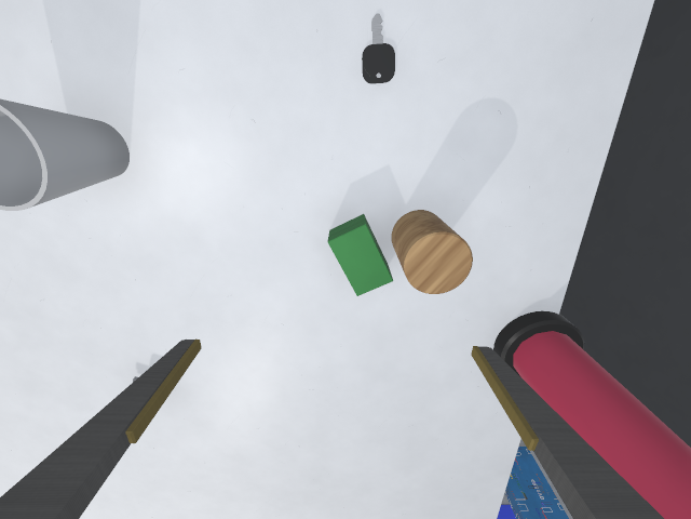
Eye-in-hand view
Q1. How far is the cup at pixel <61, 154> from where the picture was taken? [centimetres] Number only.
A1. 18.7

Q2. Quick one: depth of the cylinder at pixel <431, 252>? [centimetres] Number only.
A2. 21.5

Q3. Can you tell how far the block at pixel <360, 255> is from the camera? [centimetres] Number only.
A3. 25.5

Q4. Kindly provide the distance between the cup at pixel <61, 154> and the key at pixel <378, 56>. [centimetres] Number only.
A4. 23.2

